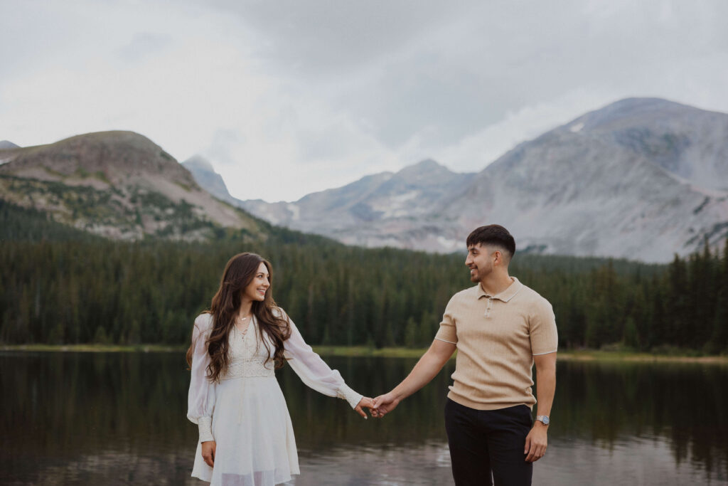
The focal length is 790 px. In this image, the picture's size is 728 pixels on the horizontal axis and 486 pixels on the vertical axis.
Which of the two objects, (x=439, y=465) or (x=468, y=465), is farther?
(x=439, y=465)

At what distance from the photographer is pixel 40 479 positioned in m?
19.4

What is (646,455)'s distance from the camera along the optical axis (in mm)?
25297

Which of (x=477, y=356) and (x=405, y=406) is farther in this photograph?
(x=405, y=406)

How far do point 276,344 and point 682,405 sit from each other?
38.0 m

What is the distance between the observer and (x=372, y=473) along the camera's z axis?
829 inches

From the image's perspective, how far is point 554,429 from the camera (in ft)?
103

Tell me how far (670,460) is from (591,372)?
153 ft

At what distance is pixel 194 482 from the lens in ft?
64.1

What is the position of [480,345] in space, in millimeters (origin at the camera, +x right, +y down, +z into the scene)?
(1016, 895, 6879)

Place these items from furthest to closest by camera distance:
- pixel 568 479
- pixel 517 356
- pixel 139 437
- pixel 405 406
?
pixel 405 406 → pixel 139 437 → pixel 568 479 → pixel 517 356

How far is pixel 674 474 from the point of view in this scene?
21.9 metres

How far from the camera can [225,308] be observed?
24.1ft

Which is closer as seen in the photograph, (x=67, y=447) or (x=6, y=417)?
(x=67, y=447)

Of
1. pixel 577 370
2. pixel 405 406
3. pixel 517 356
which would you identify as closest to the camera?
pixel 517 356

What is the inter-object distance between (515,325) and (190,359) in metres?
3.14

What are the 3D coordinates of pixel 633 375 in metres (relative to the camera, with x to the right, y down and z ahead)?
(22.24, 10.93, 65.06)

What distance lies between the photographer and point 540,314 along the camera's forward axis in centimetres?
665

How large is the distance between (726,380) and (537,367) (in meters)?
56.8

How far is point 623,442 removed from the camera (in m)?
28.3

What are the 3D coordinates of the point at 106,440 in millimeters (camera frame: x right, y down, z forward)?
(-8484, 6524, 25984)

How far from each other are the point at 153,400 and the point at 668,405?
2604cm

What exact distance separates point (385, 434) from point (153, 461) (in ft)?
32.6
